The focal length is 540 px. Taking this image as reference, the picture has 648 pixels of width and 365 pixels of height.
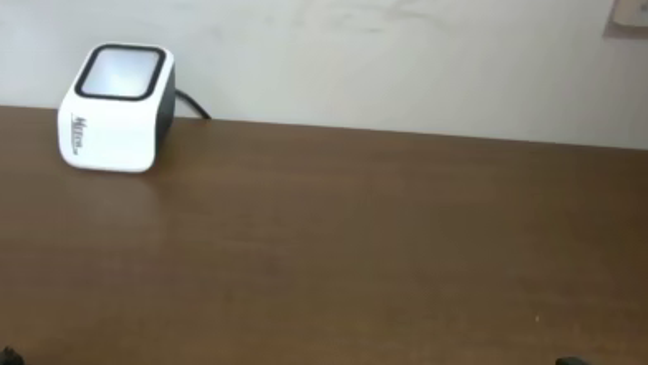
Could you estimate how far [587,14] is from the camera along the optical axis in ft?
1.927

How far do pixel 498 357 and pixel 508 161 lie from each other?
0.308 meters

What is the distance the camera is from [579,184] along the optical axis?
0.566 meters

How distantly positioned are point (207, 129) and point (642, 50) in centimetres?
48.7

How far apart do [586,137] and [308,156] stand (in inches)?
13.48

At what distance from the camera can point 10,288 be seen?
34.2 cm

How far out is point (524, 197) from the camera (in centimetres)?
52.9

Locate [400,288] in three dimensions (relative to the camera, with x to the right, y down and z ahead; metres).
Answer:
(0.054, 0.076, 0.388)

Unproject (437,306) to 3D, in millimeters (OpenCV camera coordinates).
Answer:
(77, 85, 374)

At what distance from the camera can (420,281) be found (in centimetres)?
39.6

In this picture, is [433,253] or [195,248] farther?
[433,253]

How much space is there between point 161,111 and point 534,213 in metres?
0.358

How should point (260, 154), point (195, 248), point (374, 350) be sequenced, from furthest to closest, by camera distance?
1. point (260, 154)
2. point (195, 248)
3. point (374, 350)

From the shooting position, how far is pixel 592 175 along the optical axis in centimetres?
58.6

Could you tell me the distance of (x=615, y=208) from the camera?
0.527 meters

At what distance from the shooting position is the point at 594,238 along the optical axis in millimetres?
474

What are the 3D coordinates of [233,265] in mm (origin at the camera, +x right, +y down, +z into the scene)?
(-66, 61, 390)

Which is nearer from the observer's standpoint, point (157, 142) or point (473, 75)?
point (157, 142)

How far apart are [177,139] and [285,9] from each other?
0.181 m

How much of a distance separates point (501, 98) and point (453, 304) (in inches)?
13.01

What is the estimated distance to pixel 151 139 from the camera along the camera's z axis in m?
0.478

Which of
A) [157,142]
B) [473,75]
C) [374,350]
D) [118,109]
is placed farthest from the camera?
[473,75]
